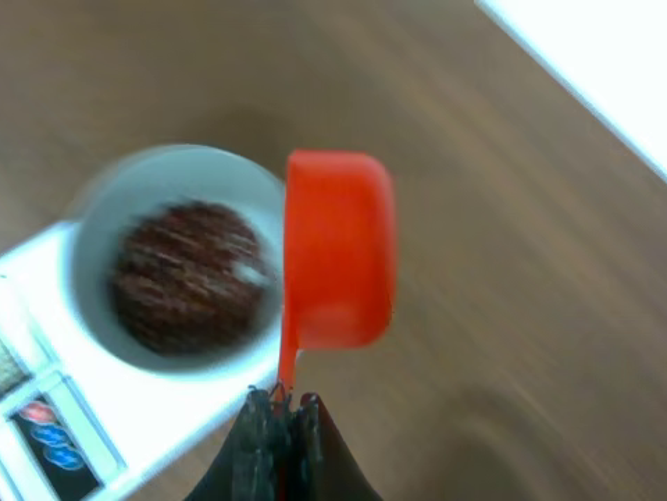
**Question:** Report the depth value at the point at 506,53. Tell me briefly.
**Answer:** Along the camera's viewing axis, the point at 506,53 is 42.4 cm out.

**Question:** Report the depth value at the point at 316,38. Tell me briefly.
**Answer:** Along the camera's viewing axis, the point at 316,38 is 38.4 cm out.

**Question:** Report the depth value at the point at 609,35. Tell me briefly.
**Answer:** Along the camera's viewing axis, the point at 609,35 is 38.2 cm out.

